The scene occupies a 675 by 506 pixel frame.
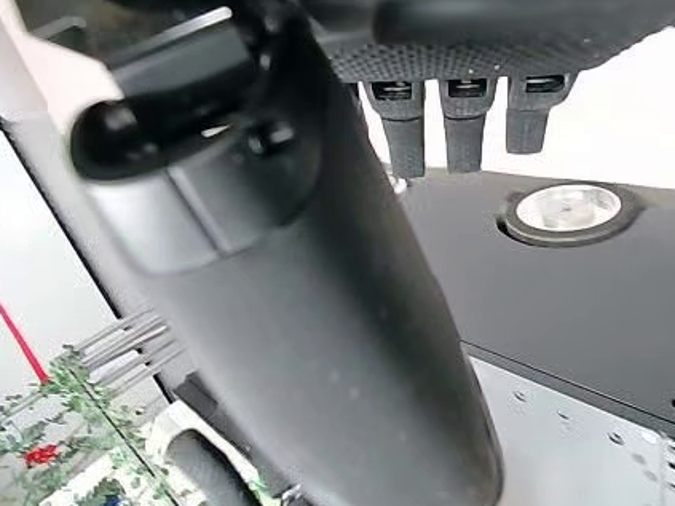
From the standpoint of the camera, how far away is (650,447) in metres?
0.34

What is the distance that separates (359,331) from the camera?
2.85 inches

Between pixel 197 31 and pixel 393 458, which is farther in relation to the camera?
pixel 393 458

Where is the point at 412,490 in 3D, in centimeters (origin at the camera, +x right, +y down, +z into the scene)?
(1.4, 4.4, 9.0)

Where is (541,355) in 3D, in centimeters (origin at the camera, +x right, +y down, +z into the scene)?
(20.5, 10.2, 46.7)

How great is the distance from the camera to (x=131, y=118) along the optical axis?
0.06 meters

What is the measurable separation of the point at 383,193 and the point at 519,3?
3.2 cm

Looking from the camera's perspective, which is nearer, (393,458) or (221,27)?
(221,27)

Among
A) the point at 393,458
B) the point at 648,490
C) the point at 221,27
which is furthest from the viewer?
the point at 648,490

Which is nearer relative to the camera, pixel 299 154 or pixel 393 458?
pixel 299 154

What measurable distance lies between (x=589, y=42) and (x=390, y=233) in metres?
0.04

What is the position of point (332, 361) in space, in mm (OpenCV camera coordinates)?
(-1, 16, 73)

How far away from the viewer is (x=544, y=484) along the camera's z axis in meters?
0.43

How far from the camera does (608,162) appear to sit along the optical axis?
0.60 meters

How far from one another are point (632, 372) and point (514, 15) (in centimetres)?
45.1

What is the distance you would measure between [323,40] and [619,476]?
0.42 meters

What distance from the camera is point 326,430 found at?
0.260 ft

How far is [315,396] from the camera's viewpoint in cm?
7.5

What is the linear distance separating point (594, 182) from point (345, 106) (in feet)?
2.27

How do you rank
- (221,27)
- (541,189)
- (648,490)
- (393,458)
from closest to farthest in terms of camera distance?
(221,27)
(393,458)
(648,490)
(541,189)

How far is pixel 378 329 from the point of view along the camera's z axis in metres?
0.07

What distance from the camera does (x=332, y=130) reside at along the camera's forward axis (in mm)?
65
